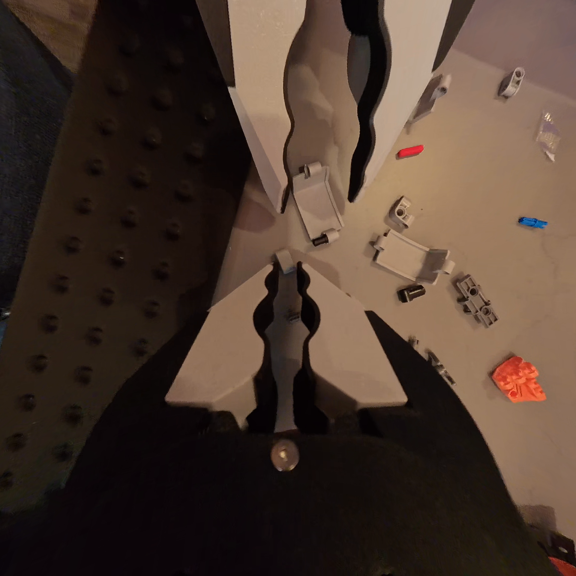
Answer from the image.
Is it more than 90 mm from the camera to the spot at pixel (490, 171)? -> Yes
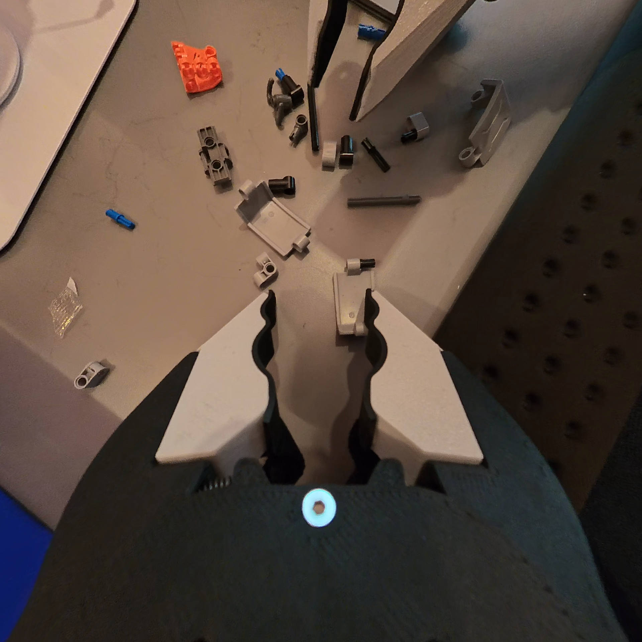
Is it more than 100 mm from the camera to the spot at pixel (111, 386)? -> Yes
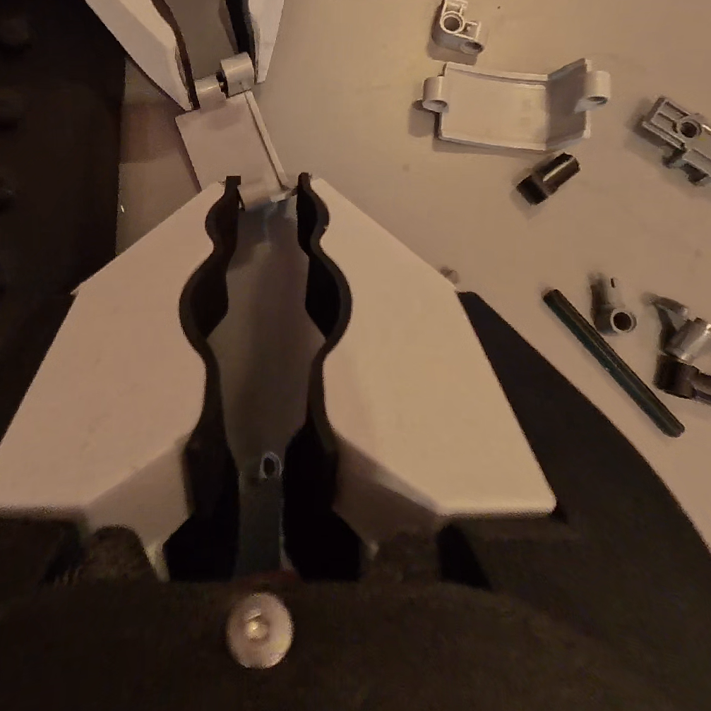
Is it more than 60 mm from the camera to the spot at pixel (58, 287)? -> Yes
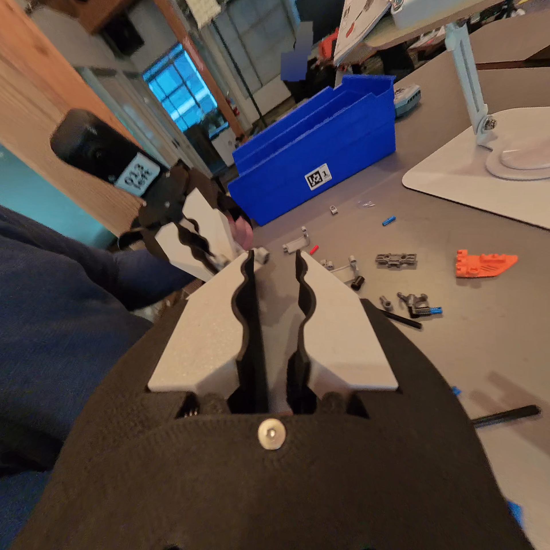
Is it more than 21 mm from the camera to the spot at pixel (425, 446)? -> Yes
